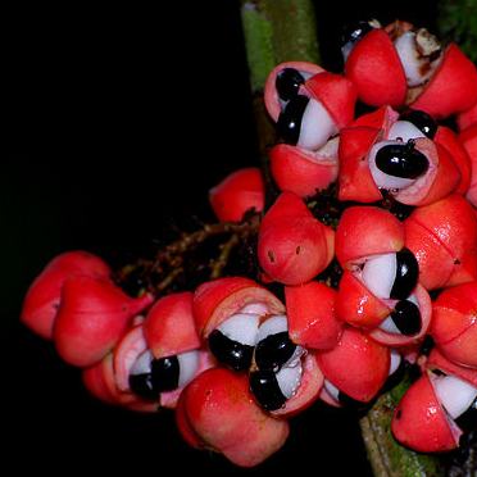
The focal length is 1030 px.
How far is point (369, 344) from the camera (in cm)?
21.3
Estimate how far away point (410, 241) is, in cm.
21.1
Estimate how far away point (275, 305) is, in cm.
21.9
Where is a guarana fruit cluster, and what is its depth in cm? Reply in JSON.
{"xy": [380, 248], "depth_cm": 20.3}
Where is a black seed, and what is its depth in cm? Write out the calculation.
Position in the image: (401, 160)
Edge pixels: (376, 155), (428, 164)
Apparent size = sqrt((428 - 376)**2 + (164 - 155)**2) = 53 px
True size ~ 1.1 cm
Depth = focal length * true size / apparent size = 1030 * 1.1 / 53 = 21.4 cm
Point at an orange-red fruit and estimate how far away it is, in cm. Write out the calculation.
Position in the image: (228, 418)
Edge pixels: (186, 386), (275, 451)
Apparent size = sqrt((275 - 186)**2 + (451 - 386)**2) = 110 px
True size ~ 2.3 cm
Depth = focal length * true size / apparent size = 1030 * 2.3 / 110 = 21.5 cm
